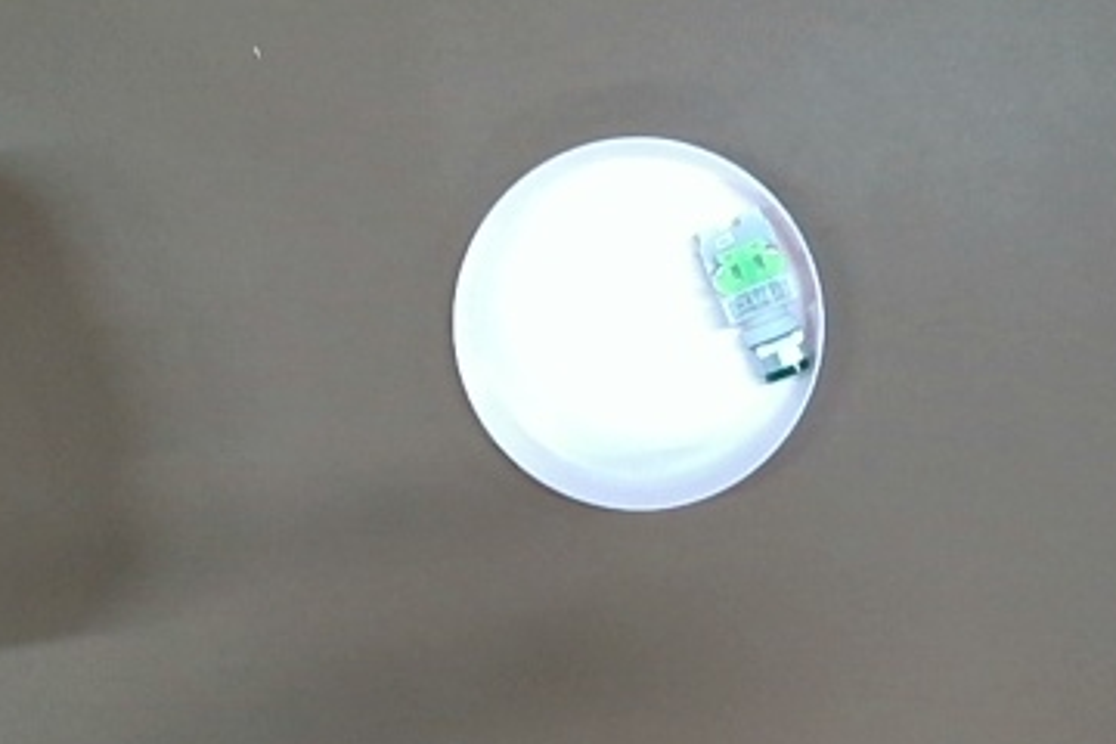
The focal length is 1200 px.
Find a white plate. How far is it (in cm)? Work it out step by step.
Location: (609, 370)
Edges: (508, 192), (771, 455)
Apparent size = √((771 − 508)² + (455 − 192)²) = 372 px
Actual size ≈ 18.5 cm
Distance = focal length × actual size / apparent size = 1200 × 18.5 / 372 = 59.7 cm
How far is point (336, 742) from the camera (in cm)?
65.4
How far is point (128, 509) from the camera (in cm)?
63.6
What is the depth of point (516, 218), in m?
0.596
